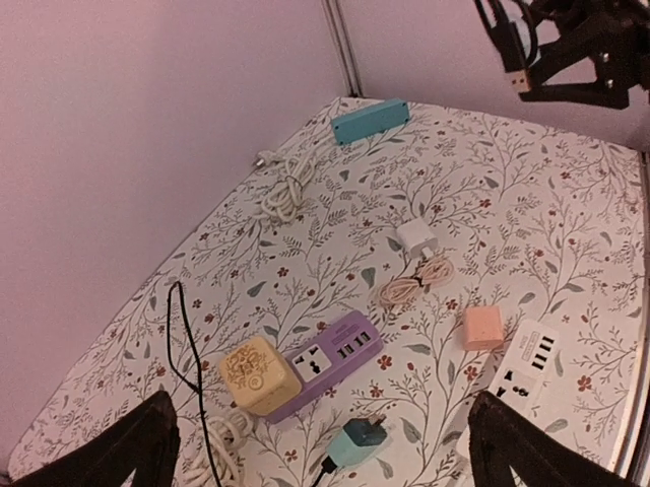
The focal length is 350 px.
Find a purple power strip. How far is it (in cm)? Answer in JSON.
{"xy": [350, 342], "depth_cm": 36.0}
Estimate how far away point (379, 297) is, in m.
0.421
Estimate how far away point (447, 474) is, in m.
0.264
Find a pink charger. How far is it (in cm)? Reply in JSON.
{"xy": [483, 327], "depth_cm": 33.0}
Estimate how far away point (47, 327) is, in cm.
42.3
